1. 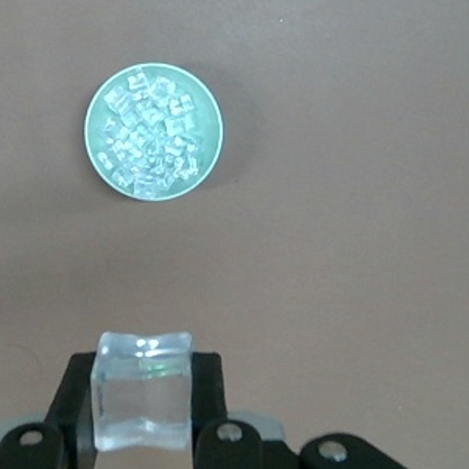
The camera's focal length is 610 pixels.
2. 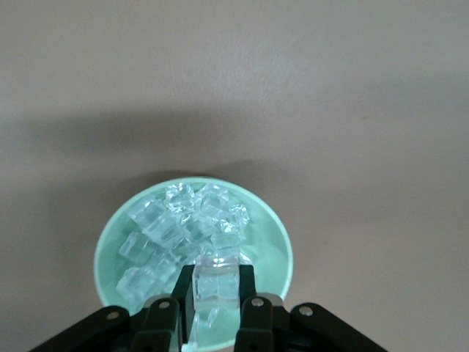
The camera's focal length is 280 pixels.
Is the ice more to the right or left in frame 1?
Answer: left
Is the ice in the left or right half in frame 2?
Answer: left
